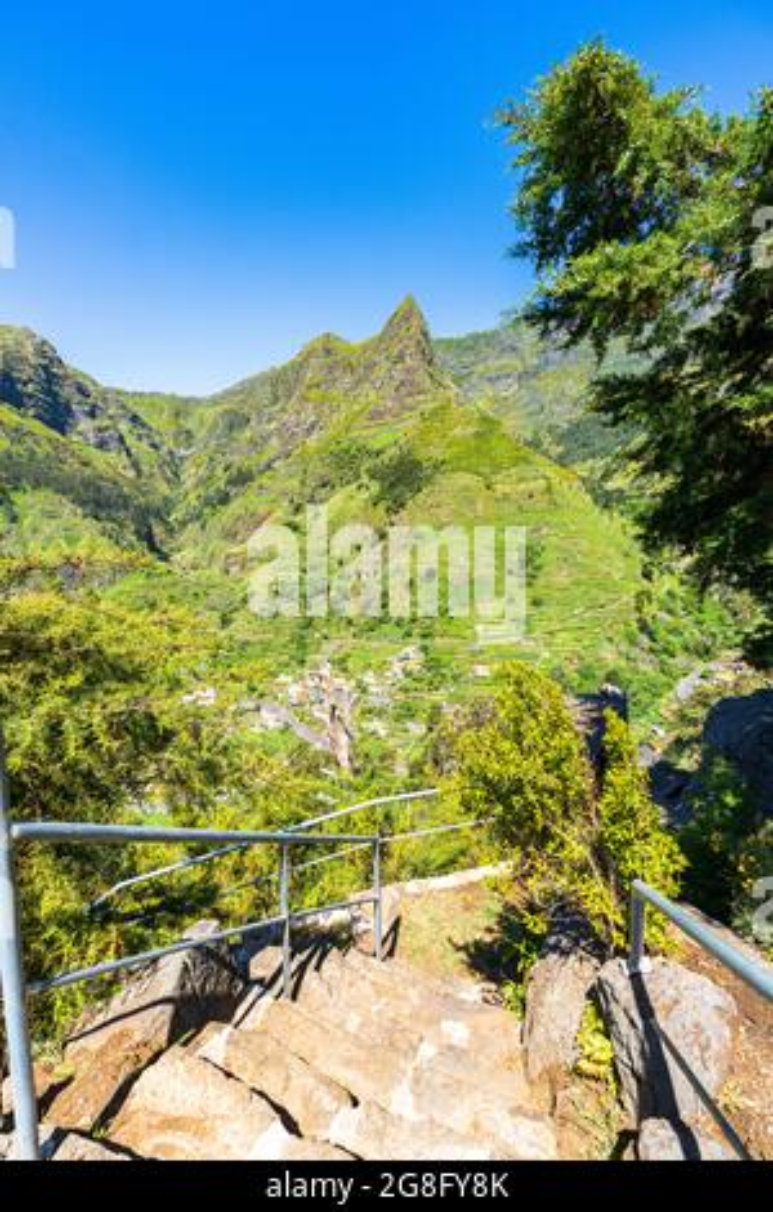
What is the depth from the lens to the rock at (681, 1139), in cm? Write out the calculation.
Edge pixels: (636, 1154), (737, 1155)
Actual size across the view ~ 36.2 cm
Size in the image = sqrt((737 - 636)**2 + (1155 - 1154)**2) = 101 px
Focal length ~ 610 px
Depth = focal length * actual size / size in the image = 610 * 36.2 / 101 = 218.6 cm
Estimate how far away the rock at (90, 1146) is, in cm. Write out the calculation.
Edge pixels: (51, 1157), (132, 1157)
Actual size across the view ~ 24.4 cm
Size in the image = 132 - 51 = 81 px
Depth = focal length * actual size / size in the image = 610 * 24.4 / 81 = 183.8 cm
